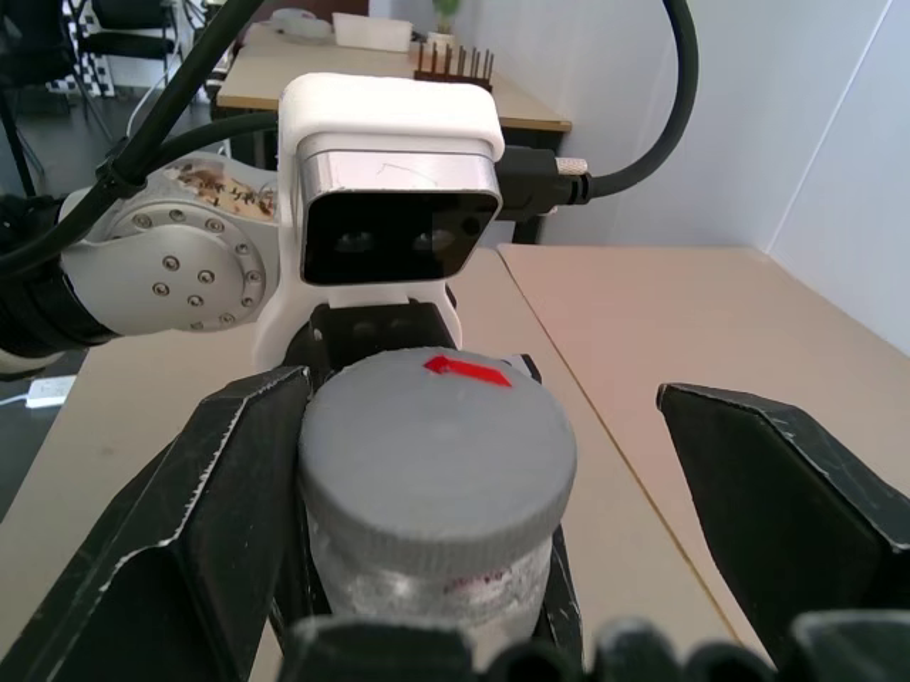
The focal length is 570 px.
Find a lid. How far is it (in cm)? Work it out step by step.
Pixel: (440, 455)
Opposite edges: (302, 462), (575, 462)
Size in the image = 575 − 302 = 273 px
Real size ≈ 4.3 cm
Distance from the camera = focal length × real size ÷ size in the image = 570 × 4.3 ÷ 273 = 9.0 cm
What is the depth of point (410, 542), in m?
0.076
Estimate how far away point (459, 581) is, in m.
0.079
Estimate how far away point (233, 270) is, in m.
0.193
